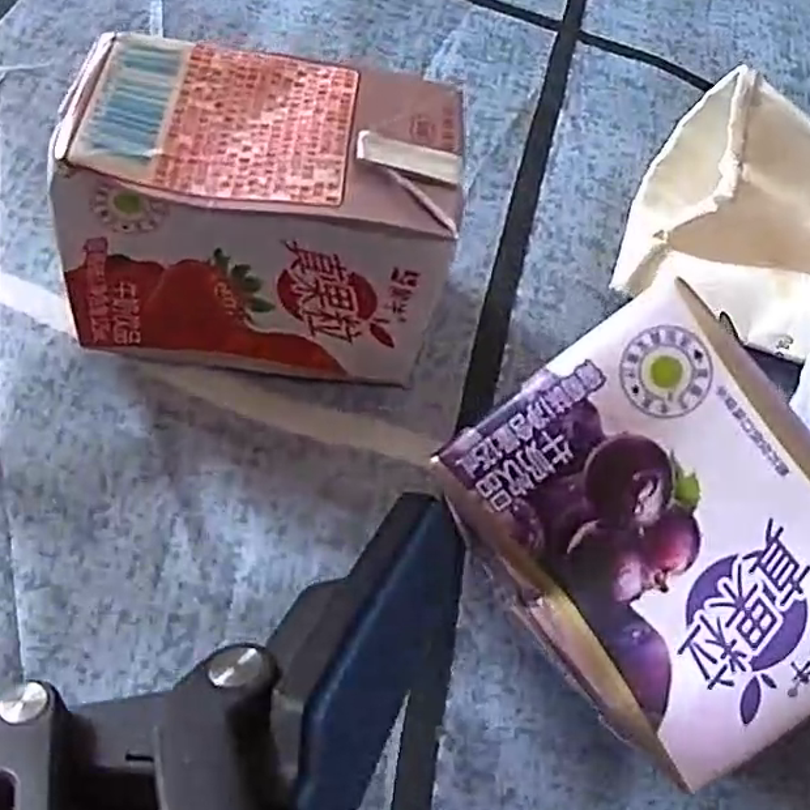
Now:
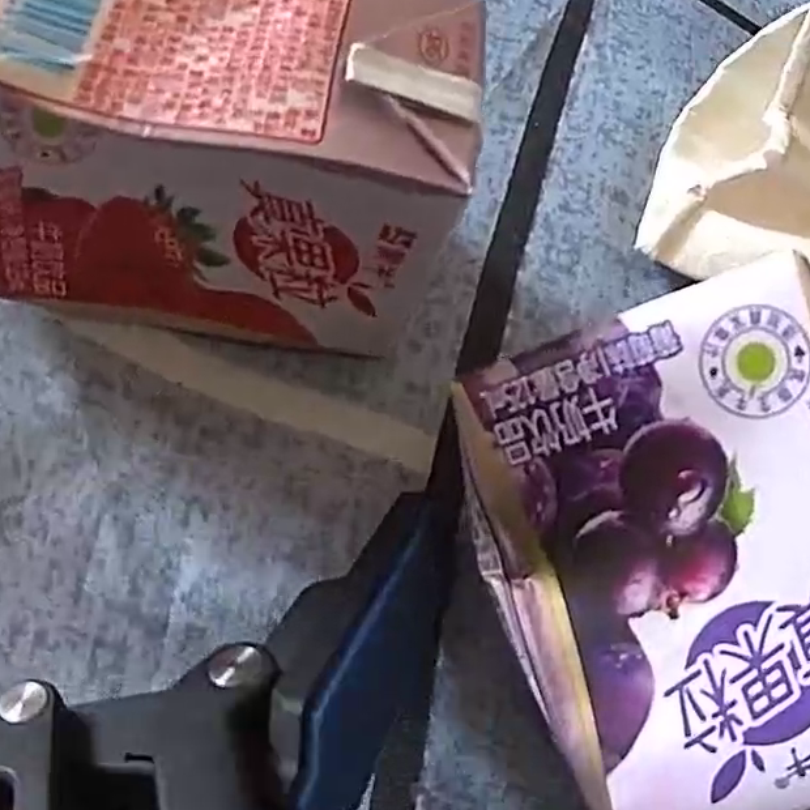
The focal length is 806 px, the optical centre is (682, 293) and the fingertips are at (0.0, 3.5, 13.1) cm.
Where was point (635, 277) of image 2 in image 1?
[611, 310]
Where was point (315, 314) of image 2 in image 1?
[344, 347]
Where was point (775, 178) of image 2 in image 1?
[729, 218]
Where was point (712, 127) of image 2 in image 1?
[676, 179]
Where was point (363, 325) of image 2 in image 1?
[384, 355]
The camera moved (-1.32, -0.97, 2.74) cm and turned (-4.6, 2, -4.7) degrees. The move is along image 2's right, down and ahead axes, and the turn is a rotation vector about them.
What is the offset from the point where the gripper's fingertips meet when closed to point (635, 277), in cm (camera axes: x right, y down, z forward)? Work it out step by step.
Same point in image 1: (611, 310)
Lens distortion: small
With the camera's turn undone = (611, 310) rotated by (4.6, -2, 4.7) degrees = (584, 238)
Parallax in x = 584 − 635 = -51 px
Pixels from centre = 584 − 682 = -98 px
Depth = (focal length × move right − pixels from centre × move ahead) ÷ parallax = (806 × (-1.32) − (-98) × 2.74) ÷ (-51) = (-1063.92 − (-268.52)) ÷ (-51) = -795.4 ÷ (-51) = 15.6 cm
Right of the camera = (x − centre x) × depth ÷ focal length = (635 − 682) × 15.6 ÷ 806 = -0.9 cm
Down from the camera = (y − centre y) × depth ÷ focal length = (277 − 293) × 15.6 ÷ 806 = -0.3 cm
Offset = (right, down, depth) − fingertips = (-0.9, -0.3, 15.6) − (0.0, 3.5, 13.1) = (-0.9, -3.8, 2.5) cm
Would the fingertips close on that exact spot? no
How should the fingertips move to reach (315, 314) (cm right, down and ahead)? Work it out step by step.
Same point in image 1: (344, 347)
Lens distortion: large, but it mostly cancels out here
With the camera's turn undone = (344, 347) rotated by (4.6, -2, 4.7) degrees = (310, 253)
Parallax in y = 253 − 314 = -61 px
Pixels from centre = 253 − 293 = -40 px
Depth = (focal length × move down − pixels from centre × move ahead) ÷ parallax = (806 × (-0.97) − (-40) × 2.74) ÷ (-61) = (-781.82 − (-109.6)) ÷ (-61) = -672.22 ÷ (-61) = 11.0 cm
Right of the camera ≈ -5.4 cm
Down from the camera ≈ 0.3 cm
Offset = (right, down, depth) − fingertips = (-5.4, 0.3, 11.0) − (0.0, 3.5, 13.1) = (-5.4, -3.2, -2.1) cm
Would the fingertips close on that exact spot? no
